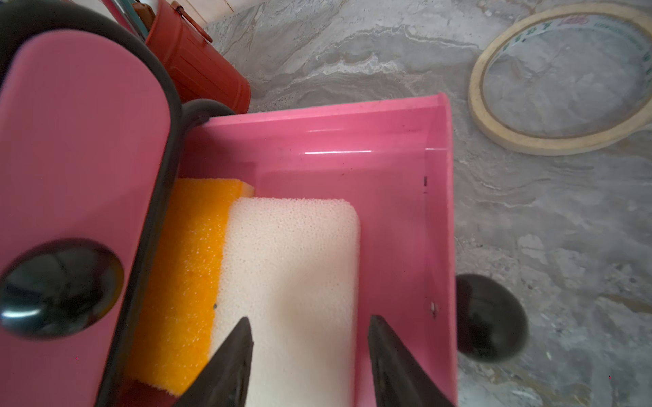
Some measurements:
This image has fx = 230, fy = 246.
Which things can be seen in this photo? There are two sponges, an open drawer, black knobs, a roll of tape and a red container.
How much distance separates the camera from the white sponge located at (289, 267), in cm? 10.8 cm
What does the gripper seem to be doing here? Placing or picking up a sponge
Need depth of pixel (313, 371) from the camera. (in cm) 10.1 cm
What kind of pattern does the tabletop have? Grey marble-like veins
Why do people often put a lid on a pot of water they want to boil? To trap heat so it boils faster
What's the distance to the orange sponge located at (189, 274) from the camera position, in cm? 13.2 cm
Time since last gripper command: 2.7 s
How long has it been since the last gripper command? It has been 2.7 seconds since the last gripper command.
